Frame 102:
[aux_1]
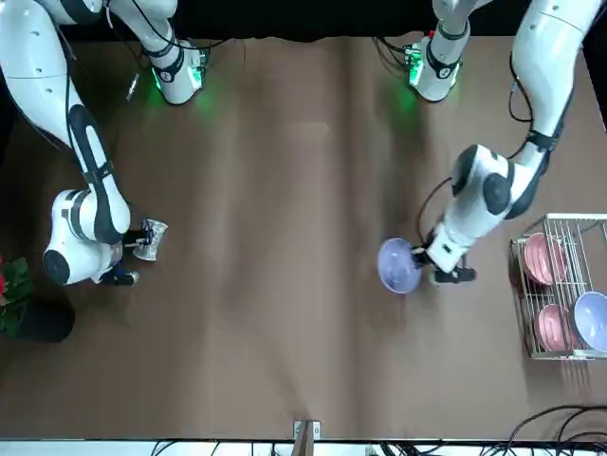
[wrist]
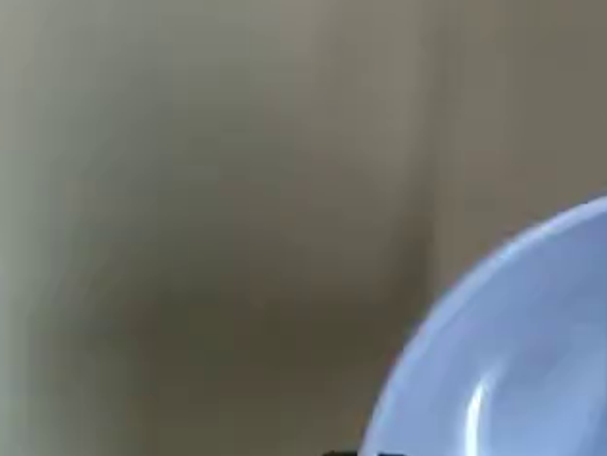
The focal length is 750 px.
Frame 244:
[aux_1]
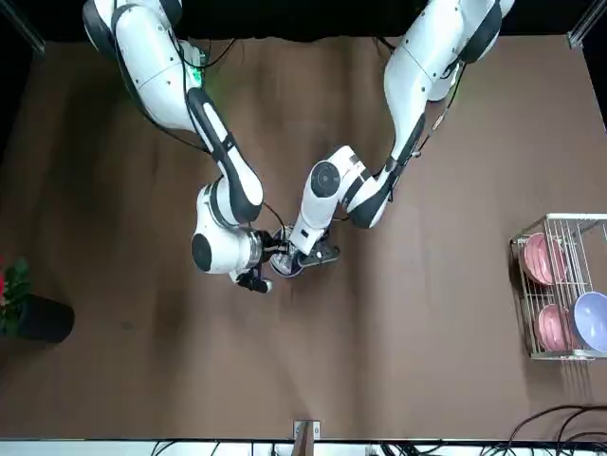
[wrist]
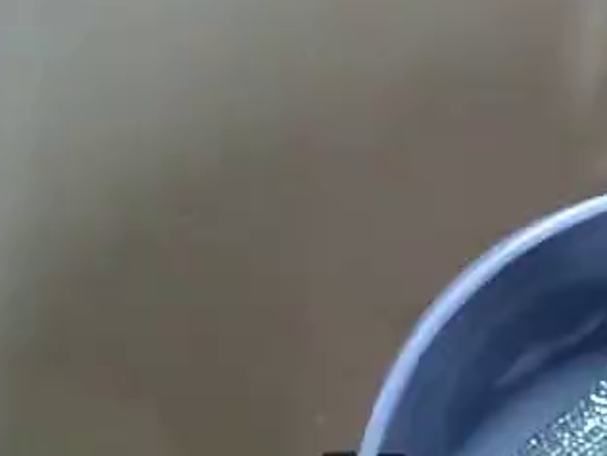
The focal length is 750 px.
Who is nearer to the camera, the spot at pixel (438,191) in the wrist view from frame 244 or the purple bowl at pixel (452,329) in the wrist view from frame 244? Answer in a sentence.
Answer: The nearer to the camera, of the spot at pixel (438,191) in the wrist view from frame 244 and the purple bowl at pixel (452,329) in the wrist view from frame 244, is the purple bowl at pixel (452,329) in the wrist view from frame 244.
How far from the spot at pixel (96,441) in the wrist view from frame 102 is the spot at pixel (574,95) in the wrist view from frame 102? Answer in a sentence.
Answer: In the real scene, the spot at pixel (574,95) in the wrist view from frame 102 and the spot at pixel (96,441) in the wrist view from frame 102 are separated by 20 cm, point to point.
